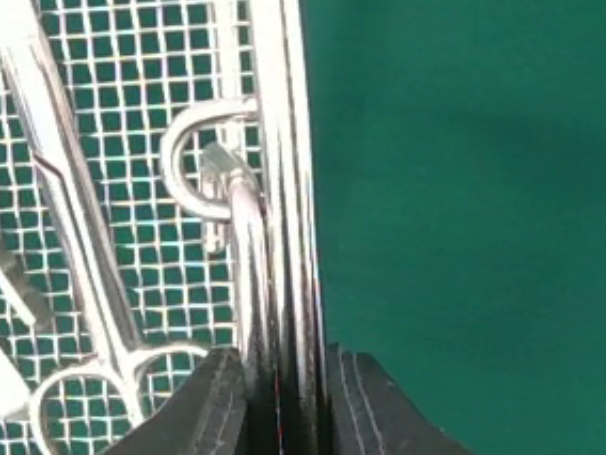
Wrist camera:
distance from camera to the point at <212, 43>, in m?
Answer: 0.18 m
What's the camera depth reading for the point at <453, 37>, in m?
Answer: 0.22 m
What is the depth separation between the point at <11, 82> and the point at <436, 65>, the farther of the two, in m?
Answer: 0.03 m
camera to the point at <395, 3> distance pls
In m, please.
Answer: 0.22 m
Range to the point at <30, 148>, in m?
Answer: 0.19 m
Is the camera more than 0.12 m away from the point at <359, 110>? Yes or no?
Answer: Yes
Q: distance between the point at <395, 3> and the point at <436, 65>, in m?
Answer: 0.02 m
